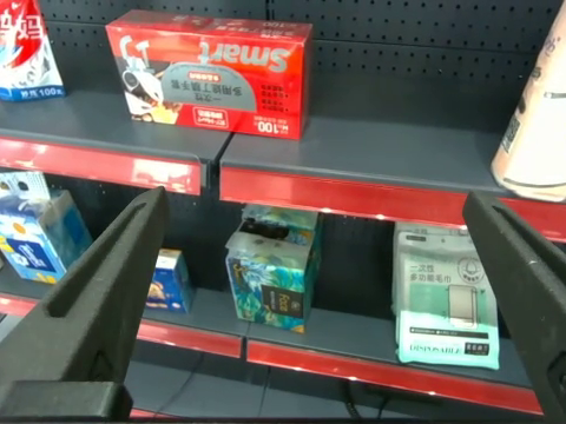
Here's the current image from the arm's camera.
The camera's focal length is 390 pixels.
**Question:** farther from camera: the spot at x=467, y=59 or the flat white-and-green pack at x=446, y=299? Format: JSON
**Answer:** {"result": "flat white-and-green pack at x=446, y=299"}

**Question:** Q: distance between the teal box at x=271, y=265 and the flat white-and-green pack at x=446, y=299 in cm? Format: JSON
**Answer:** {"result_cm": 32.4}

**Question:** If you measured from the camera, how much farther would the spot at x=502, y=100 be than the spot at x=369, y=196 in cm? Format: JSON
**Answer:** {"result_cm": 13.4}

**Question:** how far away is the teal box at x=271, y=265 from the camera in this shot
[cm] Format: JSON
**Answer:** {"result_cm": 60.3}

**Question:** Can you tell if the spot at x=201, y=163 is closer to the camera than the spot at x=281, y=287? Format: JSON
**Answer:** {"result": true}

